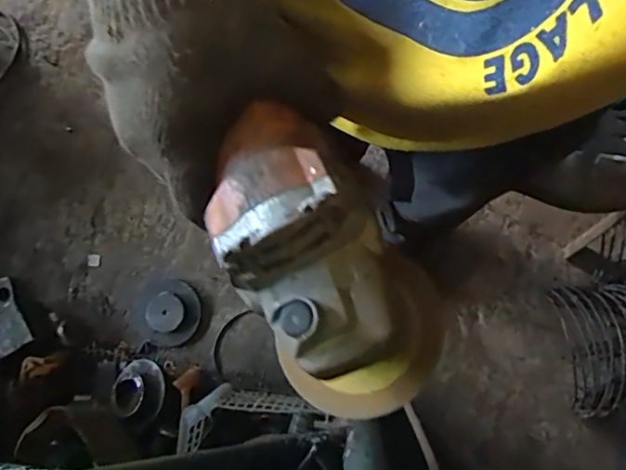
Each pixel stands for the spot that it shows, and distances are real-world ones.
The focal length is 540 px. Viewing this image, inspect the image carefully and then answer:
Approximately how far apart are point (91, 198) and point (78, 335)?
0.31 meters

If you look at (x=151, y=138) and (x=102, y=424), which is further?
(x=102, y=424)

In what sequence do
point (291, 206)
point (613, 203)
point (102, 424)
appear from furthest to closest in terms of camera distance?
point (102, 424) > point (613, 203) > point (291, 206)

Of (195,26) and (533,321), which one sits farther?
(533,321)

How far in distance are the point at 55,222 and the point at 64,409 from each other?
0.43 m

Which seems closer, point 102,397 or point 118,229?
point 102,397

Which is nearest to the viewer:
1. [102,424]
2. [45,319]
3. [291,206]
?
[291,206]

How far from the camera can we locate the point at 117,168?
1.24m

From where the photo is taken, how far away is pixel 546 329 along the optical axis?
1.17 metres

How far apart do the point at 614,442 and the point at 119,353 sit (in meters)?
1.05

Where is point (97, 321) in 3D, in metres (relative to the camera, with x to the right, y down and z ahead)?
(-0.470, 0.189, 1.175)

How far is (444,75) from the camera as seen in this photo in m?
0.23

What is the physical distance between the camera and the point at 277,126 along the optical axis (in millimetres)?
257

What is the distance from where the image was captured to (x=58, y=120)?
123.9cm

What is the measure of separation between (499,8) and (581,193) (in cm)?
63.3

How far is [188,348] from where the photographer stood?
1186 mm

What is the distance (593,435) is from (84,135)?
1287mm

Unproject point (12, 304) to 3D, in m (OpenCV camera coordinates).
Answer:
(-0.631, 0.145, 1.134)

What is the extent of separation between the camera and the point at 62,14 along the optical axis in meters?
1.31

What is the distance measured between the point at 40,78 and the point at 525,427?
1.35 m

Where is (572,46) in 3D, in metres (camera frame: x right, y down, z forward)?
(0.083, -0.060, 0.172)

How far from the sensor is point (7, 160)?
1219mm

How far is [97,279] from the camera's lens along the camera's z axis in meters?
1.21
